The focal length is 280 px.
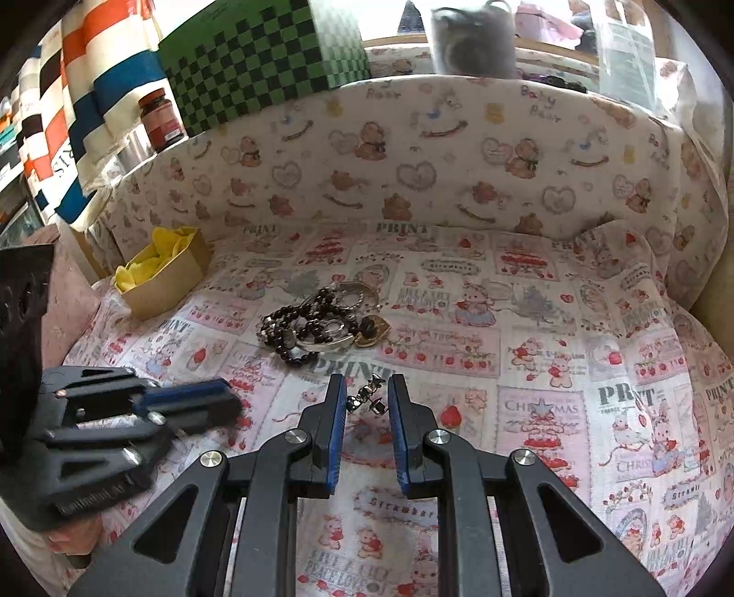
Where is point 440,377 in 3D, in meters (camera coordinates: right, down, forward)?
(0.040, 0.037, 0.147)

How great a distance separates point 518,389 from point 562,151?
195 mm

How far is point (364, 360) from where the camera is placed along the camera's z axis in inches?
6.40

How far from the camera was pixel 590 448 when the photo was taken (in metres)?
0.095

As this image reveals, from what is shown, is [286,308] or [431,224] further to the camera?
[431,224]

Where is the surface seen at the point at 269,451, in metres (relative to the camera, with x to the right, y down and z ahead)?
(-0.028, 0.041, 0.071)

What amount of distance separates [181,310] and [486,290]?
260 millimetres

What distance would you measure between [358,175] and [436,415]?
0.216 meters

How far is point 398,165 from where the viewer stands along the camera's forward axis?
0.741 ft

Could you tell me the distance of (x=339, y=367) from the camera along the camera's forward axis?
0.535 feet

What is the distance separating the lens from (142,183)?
30.3 centimetres

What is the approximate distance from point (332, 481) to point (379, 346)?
10.5 cm

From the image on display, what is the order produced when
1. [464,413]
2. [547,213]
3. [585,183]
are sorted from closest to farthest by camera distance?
[464,413]
[585,183]
[547,213]

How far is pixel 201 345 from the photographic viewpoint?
0.190 meters

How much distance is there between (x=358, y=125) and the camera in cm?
20.4

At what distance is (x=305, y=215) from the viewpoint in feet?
0.970

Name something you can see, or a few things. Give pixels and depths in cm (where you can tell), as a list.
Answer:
- green checkered box [262, 55]
- padded fabric wall [413, 161]: 21.9 cm
- printed cloth [528, 349]: 14.7 cm
- jar [161, 122]: 25.1 cm

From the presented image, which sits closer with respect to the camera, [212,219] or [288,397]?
[288,397]
